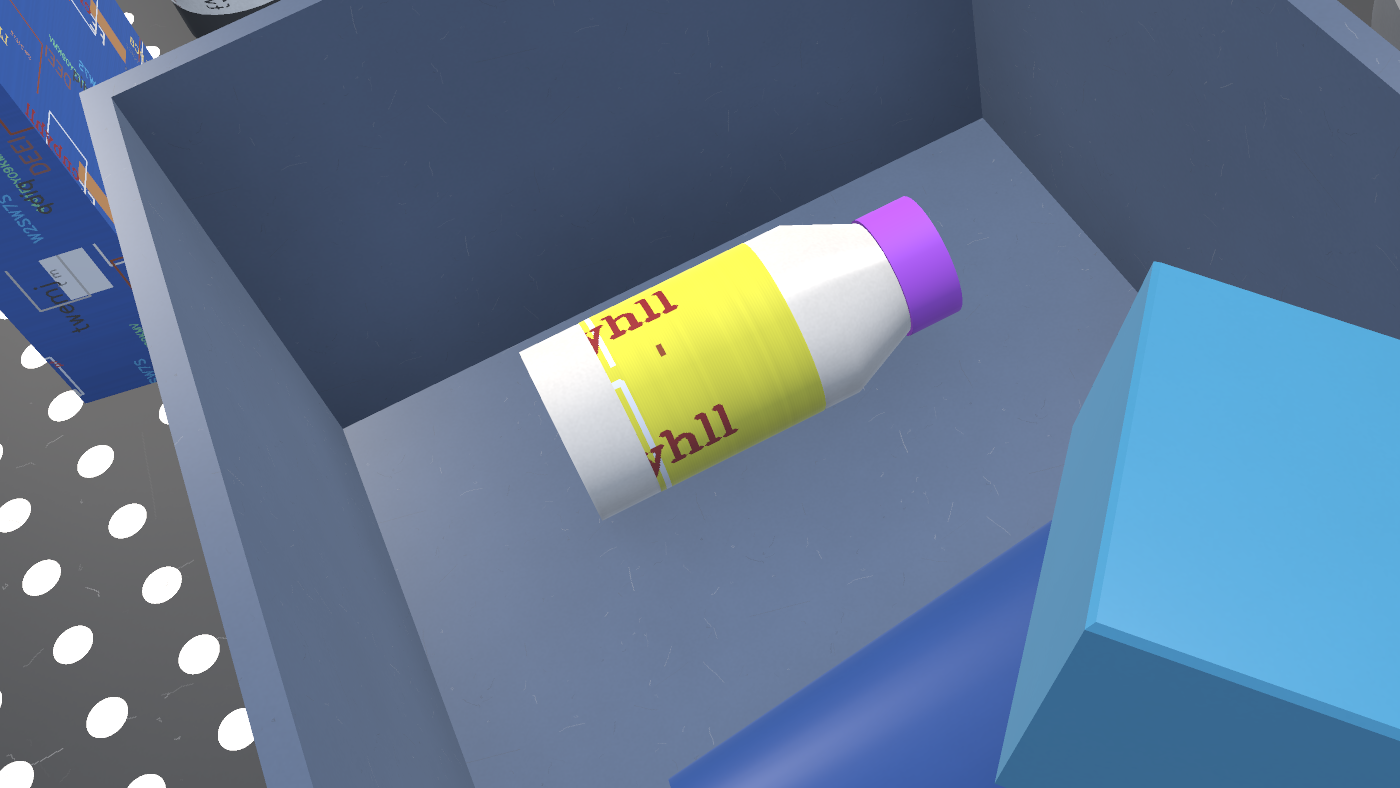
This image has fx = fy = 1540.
Q: What distance is the bottle located at (738, 348) from the camera at?
A: 0.336 m.
Q: What distance is the point at (529, 638) from the camera at?
A: 0.350 m.
Q: What distance is the point at (400, 562) from the camera at?
A: 0.369 m.
Q: What distance is the point at (1155, 770) from the camera at?
A: 0.194 m.
Q: What distance is the point at (488, 618) from the camera at?
A: 0.355 m.
Q: What distance is the point at (1229, 741) from the camera at?
A: 0.186 m.
